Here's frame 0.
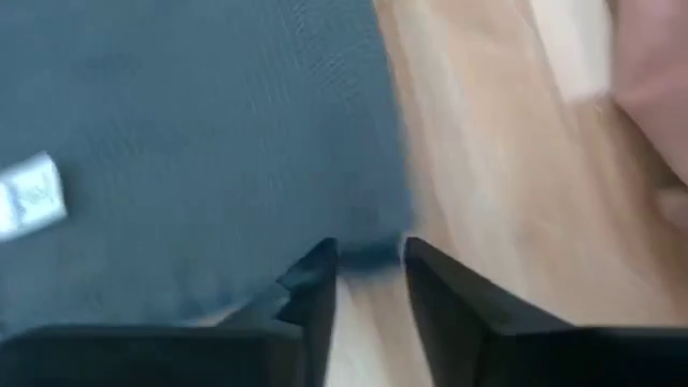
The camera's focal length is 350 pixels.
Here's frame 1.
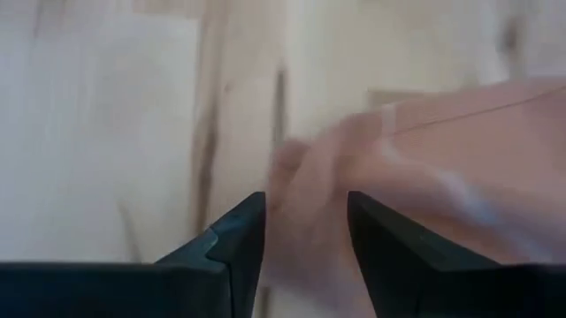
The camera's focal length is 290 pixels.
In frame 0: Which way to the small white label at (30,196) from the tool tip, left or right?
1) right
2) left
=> 2) left
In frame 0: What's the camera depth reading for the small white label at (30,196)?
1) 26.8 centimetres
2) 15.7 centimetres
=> 2) 15.7 centimetres
